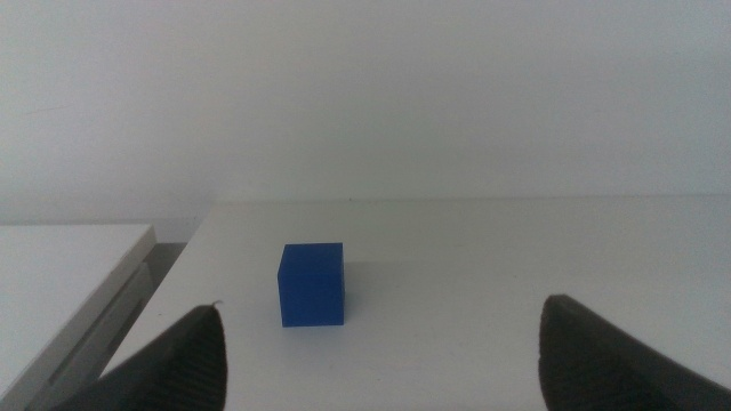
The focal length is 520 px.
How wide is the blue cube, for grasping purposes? 5.0 centimetres
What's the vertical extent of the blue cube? 5.3 centimetres
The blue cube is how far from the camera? 40.4 centimetres
